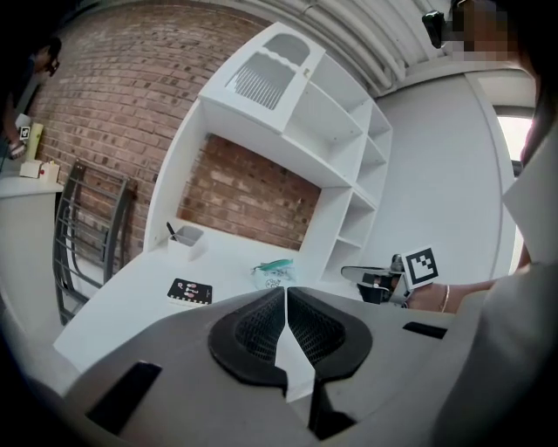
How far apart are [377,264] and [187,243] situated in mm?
1073

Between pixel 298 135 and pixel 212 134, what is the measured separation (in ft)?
1.533

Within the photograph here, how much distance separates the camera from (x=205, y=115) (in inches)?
14.50

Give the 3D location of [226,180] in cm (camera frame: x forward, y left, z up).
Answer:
(63.8, 28.9, 21.8)

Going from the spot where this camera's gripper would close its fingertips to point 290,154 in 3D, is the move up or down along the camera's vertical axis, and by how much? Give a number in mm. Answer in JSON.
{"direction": "up", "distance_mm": 336}

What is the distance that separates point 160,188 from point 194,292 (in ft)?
1.015

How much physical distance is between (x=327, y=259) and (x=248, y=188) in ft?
1.807

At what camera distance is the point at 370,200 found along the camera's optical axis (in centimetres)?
65.9

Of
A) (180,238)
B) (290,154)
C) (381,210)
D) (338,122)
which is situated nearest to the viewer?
(180,238)

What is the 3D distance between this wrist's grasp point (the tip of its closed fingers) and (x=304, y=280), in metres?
0.551

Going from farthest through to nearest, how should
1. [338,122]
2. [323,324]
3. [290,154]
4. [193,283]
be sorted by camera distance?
[338,122], [290,154], [193,283], [323,324]

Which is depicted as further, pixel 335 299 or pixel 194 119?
pixel 194 119

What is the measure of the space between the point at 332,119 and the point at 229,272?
860mm

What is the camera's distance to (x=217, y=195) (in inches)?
25.02

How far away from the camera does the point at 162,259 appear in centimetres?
31.7

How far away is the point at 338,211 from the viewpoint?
622 millimetres

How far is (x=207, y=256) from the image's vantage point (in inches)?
18.84

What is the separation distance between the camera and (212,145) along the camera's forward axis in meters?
0.571

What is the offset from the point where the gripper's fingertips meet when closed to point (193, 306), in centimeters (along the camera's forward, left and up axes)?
(11.4, 19.6, -12.6)

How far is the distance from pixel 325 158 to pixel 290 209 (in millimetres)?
401

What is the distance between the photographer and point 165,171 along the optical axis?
0.293 m

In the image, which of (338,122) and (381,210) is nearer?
(338,122)

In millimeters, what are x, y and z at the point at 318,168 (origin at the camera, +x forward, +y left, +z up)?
(551, -162, 236)

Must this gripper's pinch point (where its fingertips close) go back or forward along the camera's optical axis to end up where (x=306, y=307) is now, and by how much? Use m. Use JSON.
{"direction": "back", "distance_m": 0.027}

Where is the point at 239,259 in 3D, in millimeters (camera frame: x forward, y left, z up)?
(568, 193, -169)

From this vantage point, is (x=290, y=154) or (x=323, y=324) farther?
(x=290, y=154)

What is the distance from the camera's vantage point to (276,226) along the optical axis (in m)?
0.809
